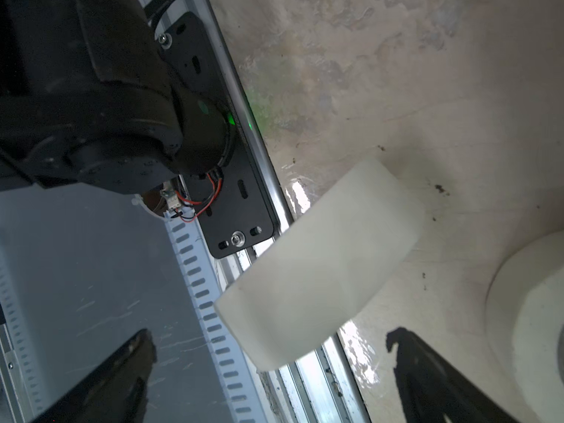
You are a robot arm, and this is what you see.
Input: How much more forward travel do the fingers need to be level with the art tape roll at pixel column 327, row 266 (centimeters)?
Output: Something like 0.8 centimeters.
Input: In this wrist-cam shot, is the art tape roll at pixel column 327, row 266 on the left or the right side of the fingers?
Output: That's right.
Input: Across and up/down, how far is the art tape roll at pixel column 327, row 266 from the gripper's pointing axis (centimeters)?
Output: Move the gripper 1.8 centimeters right and 3.0 centimeters up.
